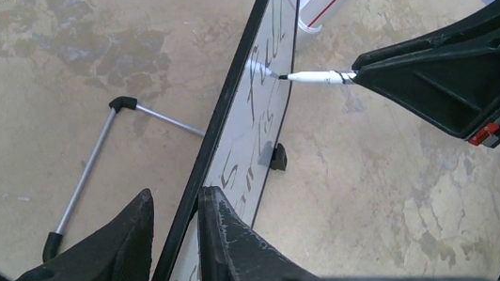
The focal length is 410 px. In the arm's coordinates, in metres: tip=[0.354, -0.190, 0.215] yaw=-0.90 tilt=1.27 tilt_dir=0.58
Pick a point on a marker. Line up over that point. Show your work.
Marker: pixel (336, 77)
Going straight down, the gripper lands at: (181, 193)
Offset right in the picture ≈ 0.125 m
Offset up in the picture ≈ 0.108 m
Picture right, in the arm's axes = (cos(yaw), sin(yaw)) = (cos(-0.90), sin(-0.90)) = (0.622, -0.783)
Picture up, in the arm's axes = (-sin(yaw), cos(yaw)) = (0.783, 0.622)
Move = offset right · picture right + offset up · picture up = 0.125 · (0.622, -0.783) + 0.108 · (0.783, 0.622) = (0.162, -0.031) m
Goal = tip + move = (0.354, -0.190) + (0.162, -0.031) = (0.516, -0.221) m
Length of the move = √(0.162² + (-0.031)²) = 0.165 m
Lined up before the move (within 0.02 m)? 0.165 ≥ 0.02, so no
